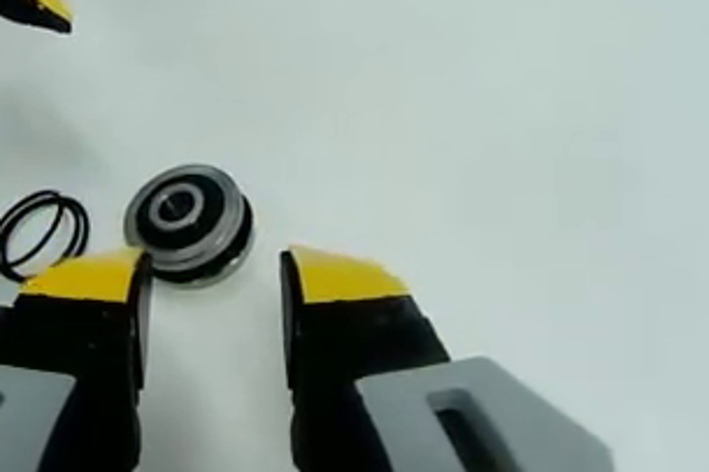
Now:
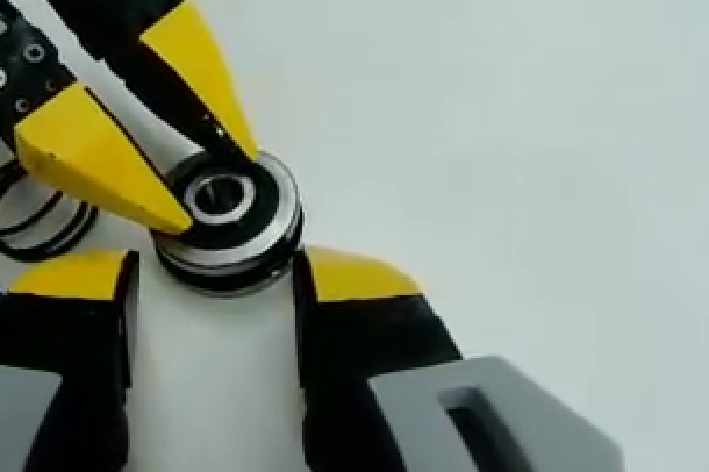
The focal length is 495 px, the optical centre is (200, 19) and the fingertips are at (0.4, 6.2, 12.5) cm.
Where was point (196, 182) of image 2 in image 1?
[158, 197]
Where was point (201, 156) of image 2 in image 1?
[160, 177]
